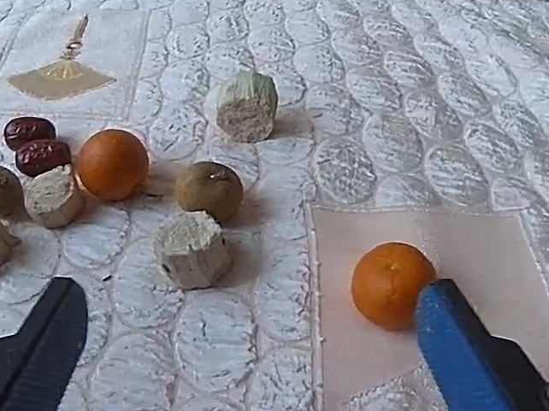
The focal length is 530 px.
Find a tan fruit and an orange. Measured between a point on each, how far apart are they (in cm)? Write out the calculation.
Tan fruit: pixel (208, 184), depth ≈ 21.9 cm
Orange: pixel (389, 273), depth ≈ 17.9 cm
Gap in the image plane ≈ 7.3 cm
Depth gap = 21.9 - 17.9 = 4.0 cm
Distance = √(gap in the image plane² + depth gap²) = √(7.3² + 4.0²) = 8.3 cm
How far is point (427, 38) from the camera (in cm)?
34.1
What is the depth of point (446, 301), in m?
0.099
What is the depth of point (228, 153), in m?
0.265
